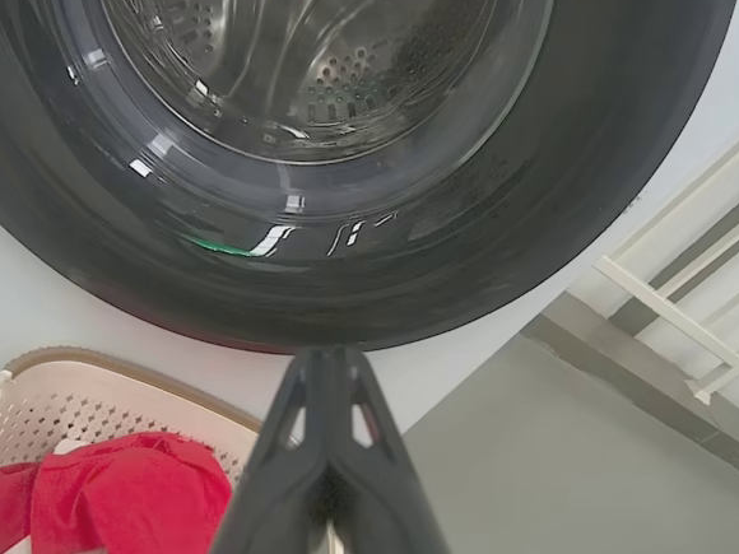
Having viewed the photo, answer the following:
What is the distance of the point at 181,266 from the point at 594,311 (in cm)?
169.6

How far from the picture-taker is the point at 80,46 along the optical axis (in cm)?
42.1

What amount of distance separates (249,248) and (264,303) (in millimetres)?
44

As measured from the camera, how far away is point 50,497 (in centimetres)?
46.7

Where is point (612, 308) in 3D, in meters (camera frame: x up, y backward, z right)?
(-0.102, -1.931, 0.734)

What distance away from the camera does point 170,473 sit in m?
0.510

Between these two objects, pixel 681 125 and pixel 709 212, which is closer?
pixel 681 125

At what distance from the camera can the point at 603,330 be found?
185.4 centimetres

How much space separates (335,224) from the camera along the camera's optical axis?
481mm

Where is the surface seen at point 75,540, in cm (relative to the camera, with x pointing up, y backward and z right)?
(-20.8, -46.0, -23.0)

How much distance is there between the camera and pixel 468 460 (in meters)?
1.072

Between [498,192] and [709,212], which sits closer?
[498,192]

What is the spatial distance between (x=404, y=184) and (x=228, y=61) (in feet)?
0.530

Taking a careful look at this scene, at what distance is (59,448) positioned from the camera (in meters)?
0.545

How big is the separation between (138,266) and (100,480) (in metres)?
0.173

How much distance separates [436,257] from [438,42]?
0.151 metres

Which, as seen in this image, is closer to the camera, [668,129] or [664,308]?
[668,129]

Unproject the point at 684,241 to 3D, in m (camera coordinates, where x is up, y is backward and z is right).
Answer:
(0.092, -1.725, 0.845)

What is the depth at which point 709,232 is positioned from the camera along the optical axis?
1.711 m

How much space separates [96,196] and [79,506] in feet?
0.800

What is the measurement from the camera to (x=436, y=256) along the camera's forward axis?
466mm
